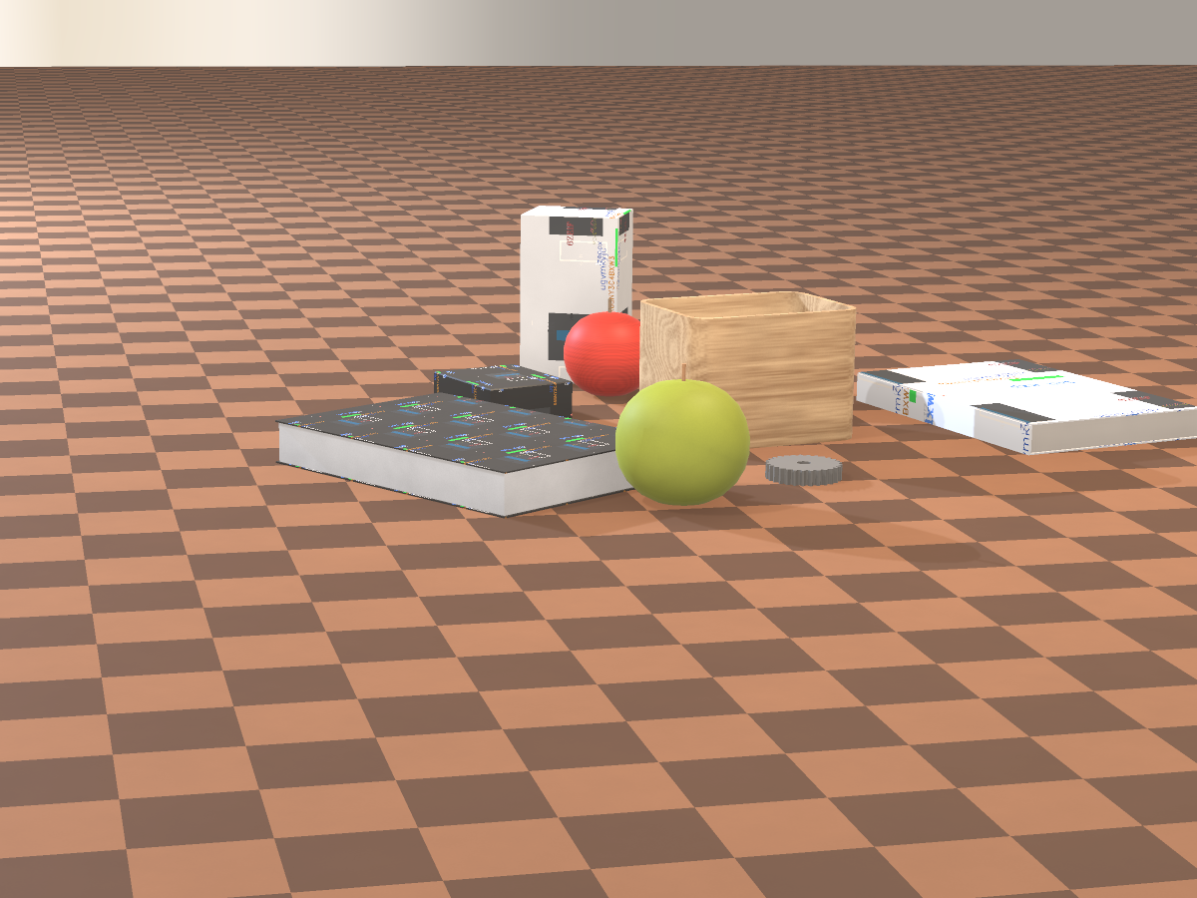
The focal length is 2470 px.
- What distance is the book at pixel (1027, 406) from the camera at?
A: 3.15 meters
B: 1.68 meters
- B
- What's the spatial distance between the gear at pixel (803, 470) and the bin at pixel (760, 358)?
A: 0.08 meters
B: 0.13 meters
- B
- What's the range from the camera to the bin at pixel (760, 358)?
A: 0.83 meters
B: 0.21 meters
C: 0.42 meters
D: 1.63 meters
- D
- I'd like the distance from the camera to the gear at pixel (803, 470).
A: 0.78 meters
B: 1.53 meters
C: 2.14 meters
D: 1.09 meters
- B
